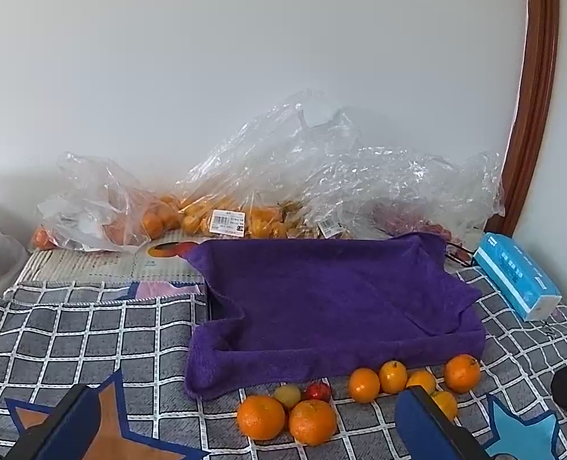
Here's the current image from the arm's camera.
The point at x=248, y=89 is less than 0.8 m from camera, true? Return a boolean. true
Say whether the point at x=245, y=308 is located less than 0.56 m from the camera that shot this. Return a boolean. true
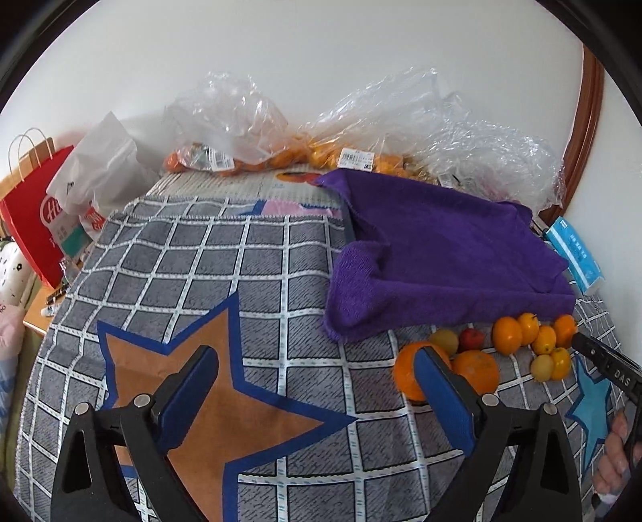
The point at x=312, y=319 is less than 0.1 m from camera, true? Return a boolean. false
Say whether the point at x=266, y=380 is located less than 0.07 m from the camera that shot this. Return a boolean. false
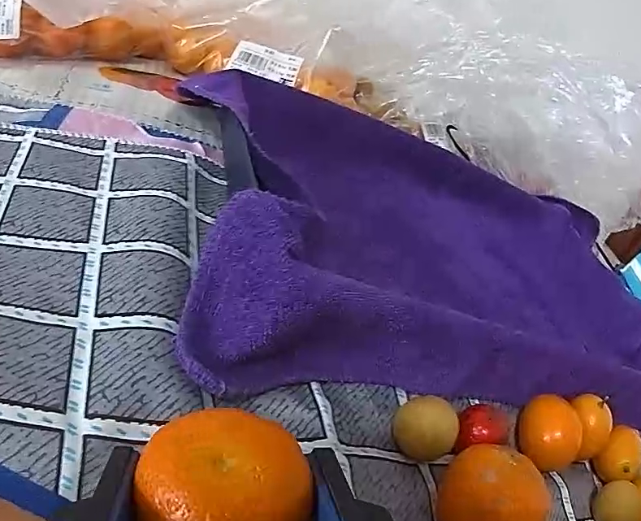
The point at x=188, y=211 is less than 0.4 m from camera, true? Return a boolean. true
Say whether the point at x=147, y=381 is located less than 0.08 m from the camera that shot this. Return a boolean. false
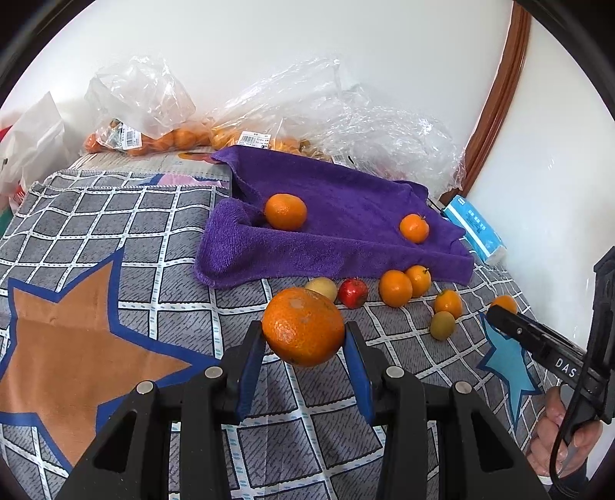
The point at x=245, y=445 is less than 0.2 m from camera, true? Return a boolean. true
Say whether the point at x=274, y=125 is located less than 0.71 m from the camera that shot this. Return a boolean. true
